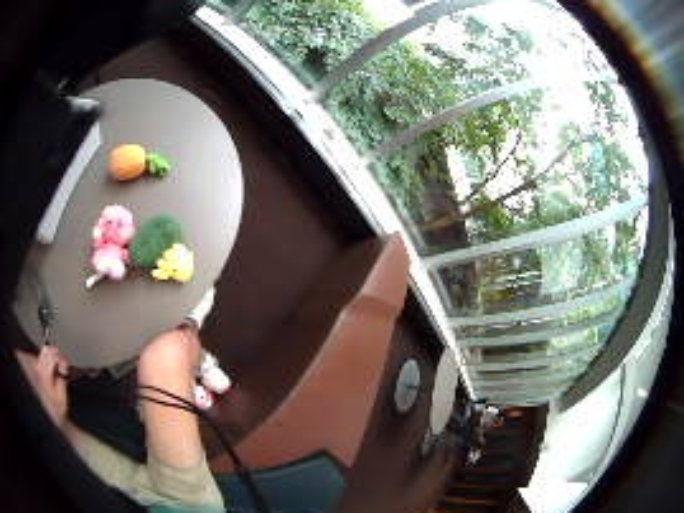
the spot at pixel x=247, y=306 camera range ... 36.6in
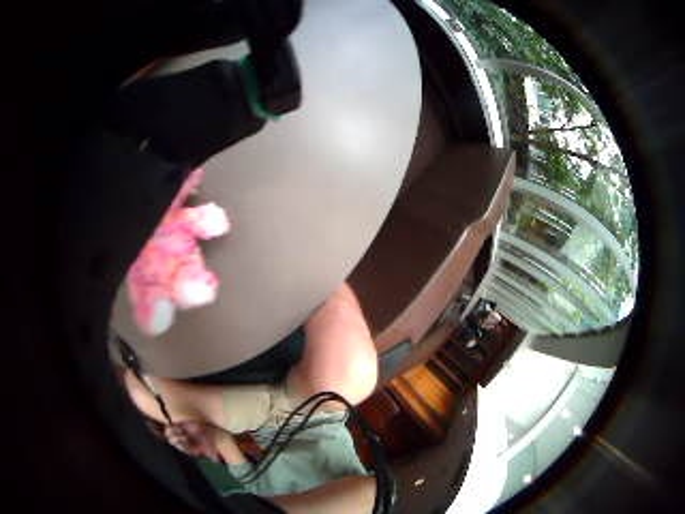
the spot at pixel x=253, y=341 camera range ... 7.9in
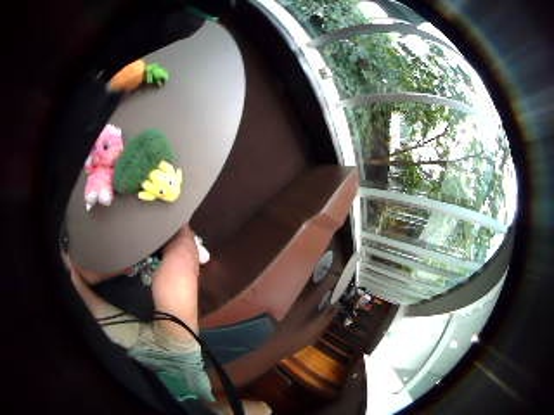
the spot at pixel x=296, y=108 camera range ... 41.5in
